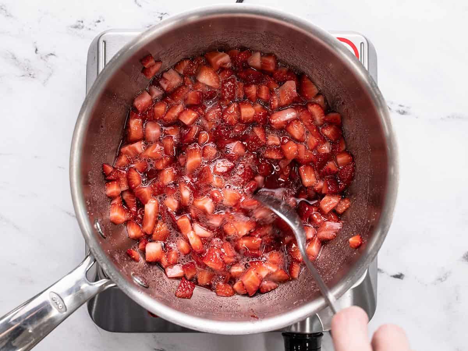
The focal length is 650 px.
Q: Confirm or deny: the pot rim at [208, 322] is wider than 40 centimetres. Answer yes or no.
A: No.
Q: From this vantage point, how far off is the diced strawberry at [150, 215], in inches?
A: It's 17.6 inches away.
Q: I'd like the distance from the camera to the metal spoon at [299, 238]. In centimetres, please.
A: 43.9 centimetres.
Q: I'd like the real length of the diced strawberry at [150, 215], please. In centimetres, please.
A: Maybe 2.5 centimetres.
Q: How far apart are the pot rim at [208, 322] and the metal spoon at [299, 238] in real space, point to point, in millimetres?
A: ~85 millimetres
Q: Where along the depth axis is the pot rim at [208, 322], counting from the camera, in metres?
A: Roughly 0.406 metres.
